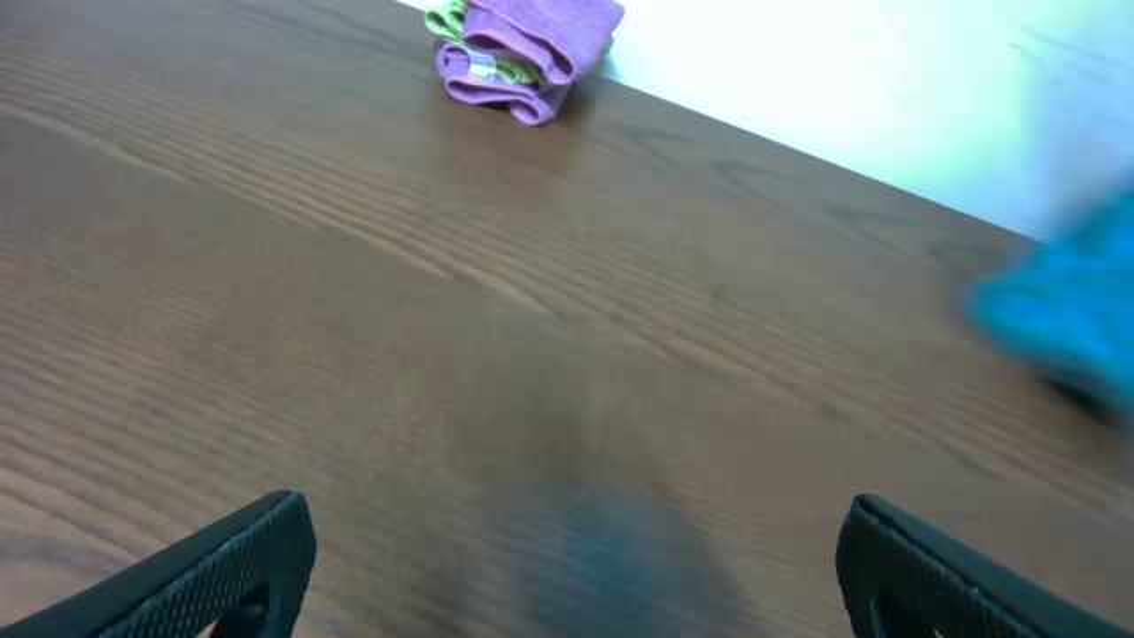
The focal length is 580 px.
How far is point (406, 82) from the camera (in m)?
0.47
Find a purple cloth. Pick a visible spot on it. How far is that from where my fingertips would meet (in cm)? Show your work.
Where the fingertips would meet: at (566, 523), depth ≈ 9.5 cm
Purple cloth: at (534, 103), depth ≈ 45.7 cm
Forward = object depth - fingertip depth = 45.7 - 9.5 = 36.2 cm
Right of the fingertips ≈ -2.9 cm
Down from the fingertips ≈ -20.5 cm
Total distance = √(forward² + right² + down²) = √(36.2² + (-2.9)² + (-20.5)²) = 41.7 cm
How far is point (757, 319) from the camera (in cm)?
37.3
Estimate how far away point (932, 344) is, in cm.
40.7
